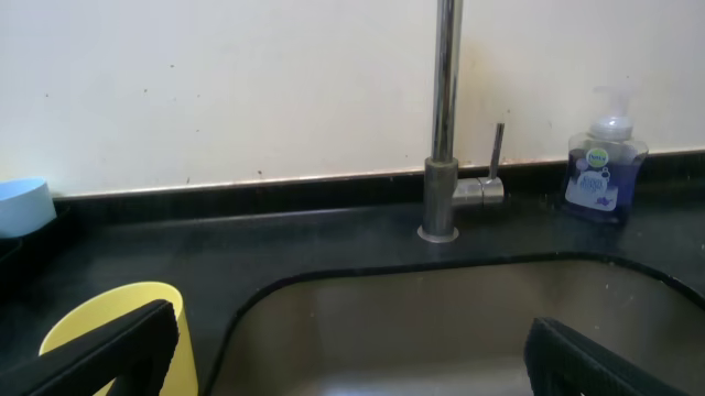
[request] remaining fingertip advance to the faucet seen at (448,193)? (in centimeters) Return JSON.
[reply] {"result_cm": 30.2}
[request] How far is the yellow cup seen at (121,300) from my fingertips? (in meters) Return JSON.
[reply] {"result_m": 0.226}
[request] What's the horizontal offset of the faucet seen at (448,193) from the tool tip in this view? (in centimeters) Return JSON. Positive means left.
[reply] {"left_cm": -10.7}
